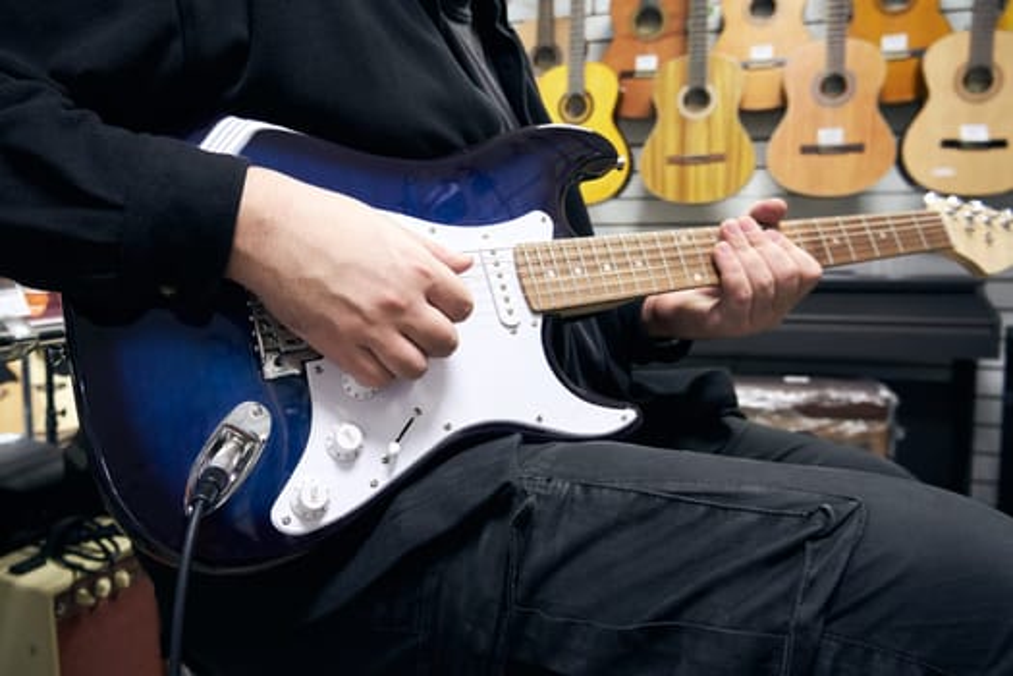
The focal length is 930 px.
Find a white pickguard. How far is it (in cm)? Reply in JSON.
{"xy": [440, 394], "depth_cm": 67.9}
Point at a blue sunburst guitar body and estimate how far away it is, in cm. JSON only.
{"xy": [307, 393], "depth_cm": 64.3}
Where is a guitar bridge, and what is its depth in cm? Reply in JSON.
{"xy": [278, 344], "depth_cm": 64.1}
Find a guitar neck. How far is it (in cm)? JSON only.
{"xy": [691, 257], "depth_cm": 87.0}
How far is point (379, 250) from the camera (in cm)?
61.9
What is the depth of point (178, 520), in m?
0.593
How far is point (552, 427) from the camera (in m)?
0.722
